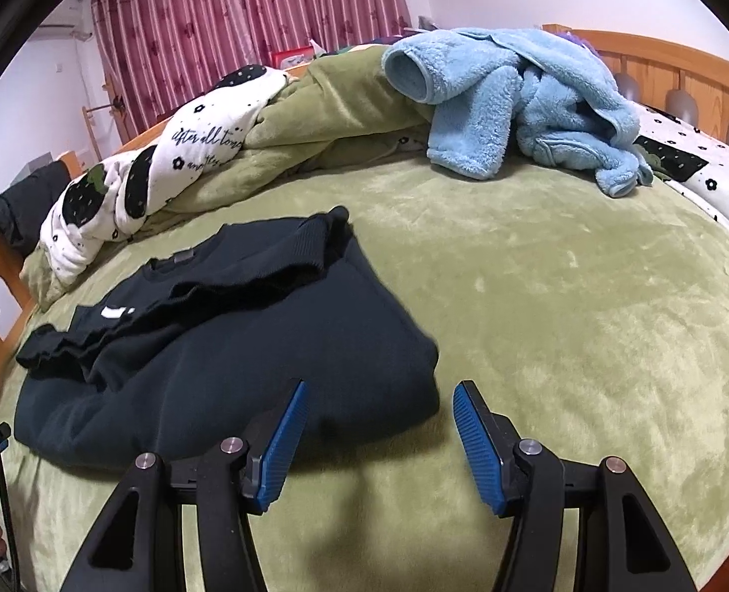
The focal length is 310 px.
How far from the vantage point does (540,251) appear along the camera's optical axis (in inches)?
10.68

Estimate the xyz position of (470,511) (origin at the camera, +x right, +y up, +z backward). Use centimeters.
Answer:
(5.5, -11.3, -12.7)

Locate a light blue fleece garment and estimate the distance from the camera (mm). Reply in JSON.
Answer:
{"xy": [515, 97], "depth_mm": 377}

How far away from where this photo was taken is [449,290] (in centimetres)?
25.9

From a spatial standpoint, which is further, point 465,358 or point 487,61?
point 487,61

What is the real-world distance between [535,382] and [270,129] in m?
0.58

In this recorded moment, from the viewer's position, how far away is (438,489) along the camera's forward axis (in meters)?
0.14

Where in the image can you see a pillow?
[716,182]

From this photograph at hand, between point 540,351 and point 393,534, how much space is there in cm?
15.4

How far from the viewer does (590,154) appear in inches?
14.01

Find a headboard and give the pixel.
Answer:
(676, 72)

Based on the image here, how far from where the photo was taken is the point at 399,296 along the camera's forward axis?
26.7cm

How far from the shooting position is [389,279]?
0.946 ft

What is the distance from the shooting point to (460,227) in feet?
1.09

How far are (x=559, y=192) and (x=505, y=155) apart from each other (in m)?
0.18

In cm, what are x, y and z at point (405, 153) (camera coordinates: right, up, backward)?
(8.2, 29.7, -59.3)

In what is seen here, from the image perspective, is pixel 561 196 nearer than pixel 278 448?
No

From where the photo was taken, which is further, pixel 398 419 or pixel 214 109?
pixel 214 109

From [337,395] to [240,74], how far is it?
72.0 cm

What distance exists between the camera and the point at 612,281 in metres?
0.22
